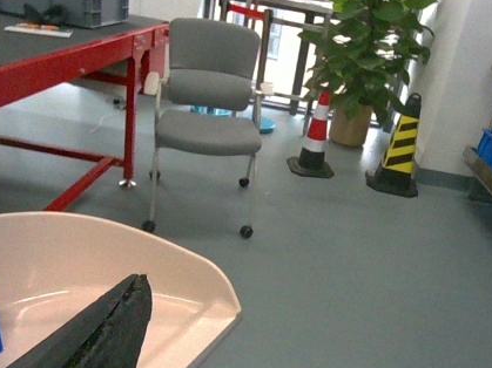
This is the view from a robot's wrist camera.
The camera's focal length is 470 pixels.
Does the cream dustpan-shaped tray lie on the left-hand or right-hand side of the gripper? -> It's left for the cream dustpan-shaped tray.
